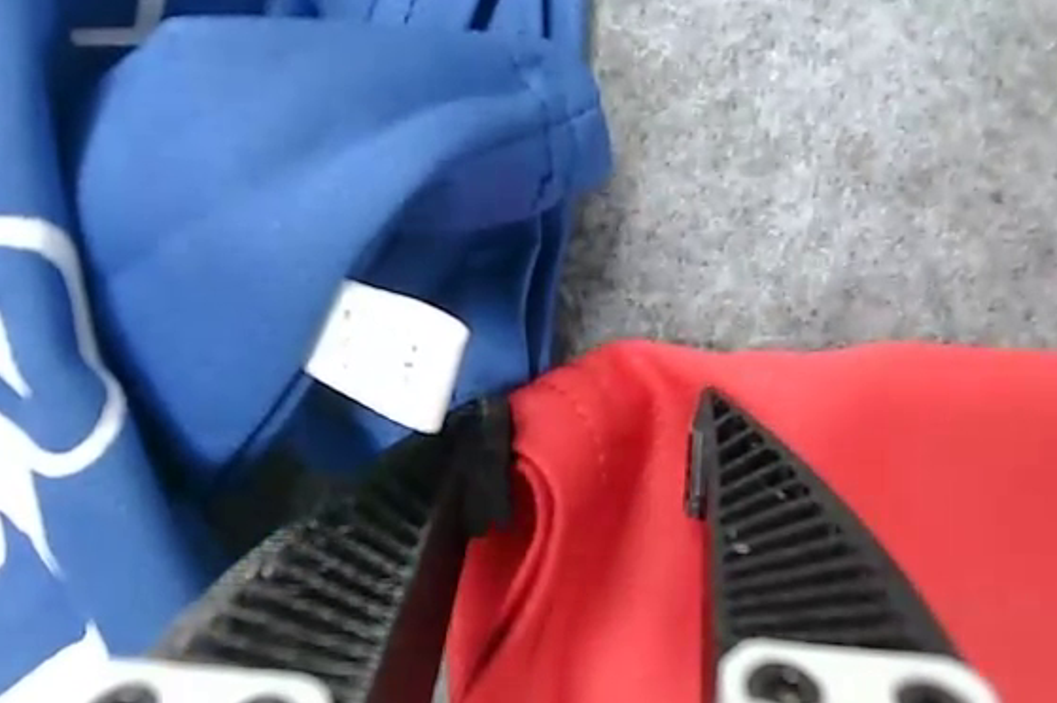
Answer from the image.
width of the white tag located at column 388, row 358? 1.6 cm
Work out how far the white tag located at column 388, row 358 is from the camera's viewpoint. 9.2 cm
